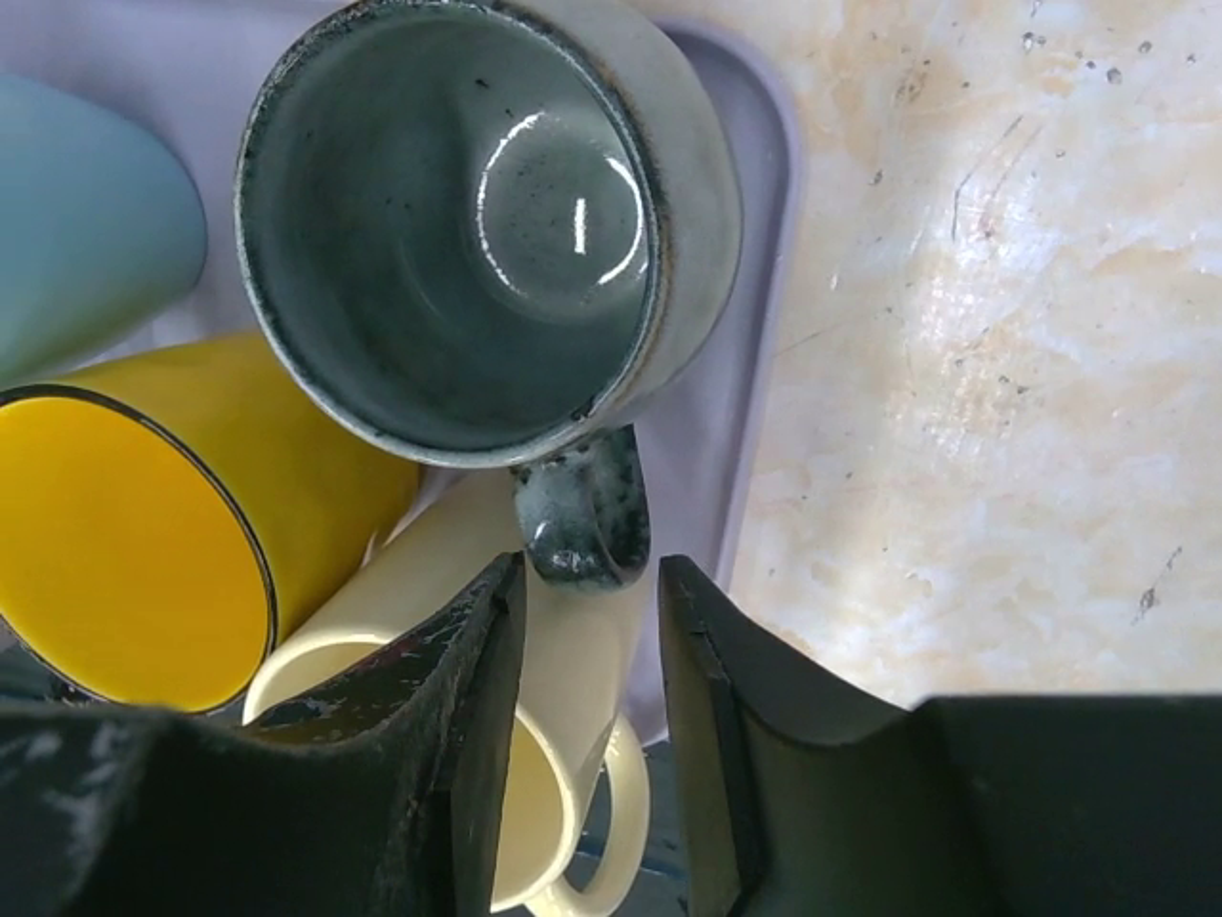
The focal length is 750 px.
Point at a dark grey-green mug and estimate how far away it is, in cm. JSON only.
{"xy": [489, 209], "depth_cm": 19.9}
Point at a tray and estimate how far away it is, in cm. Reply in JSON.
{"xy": [176, 65], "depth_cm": 21.4}
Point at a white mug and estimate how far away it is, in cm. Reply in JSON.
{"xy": [569, 730], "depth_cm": 16.1}
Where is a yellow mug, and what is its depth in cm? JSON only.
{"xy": [188, 507], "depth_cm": 21.1}
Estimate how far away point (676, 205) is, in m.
0.119
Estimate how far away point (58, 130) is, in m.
0.185
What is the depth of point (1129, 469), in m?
0.202
